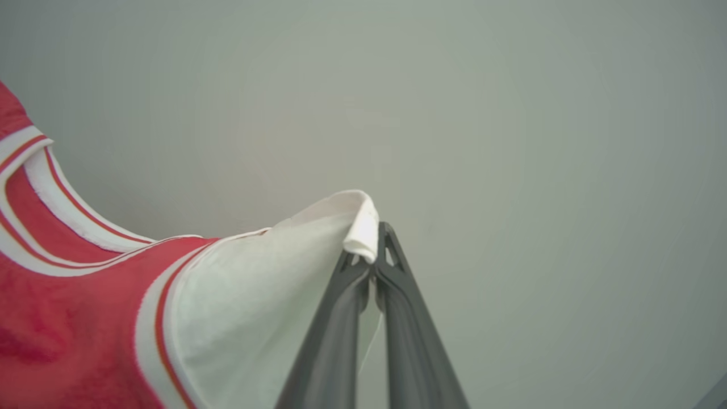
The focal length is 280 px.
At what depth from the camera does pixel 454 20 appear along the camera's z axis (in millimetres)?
290

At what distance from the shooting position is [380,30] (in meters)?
0.30

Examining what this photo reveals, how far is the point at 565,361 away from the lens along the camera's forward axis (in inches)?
12.81

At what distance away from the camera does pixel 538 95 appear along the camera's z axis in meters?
0.29
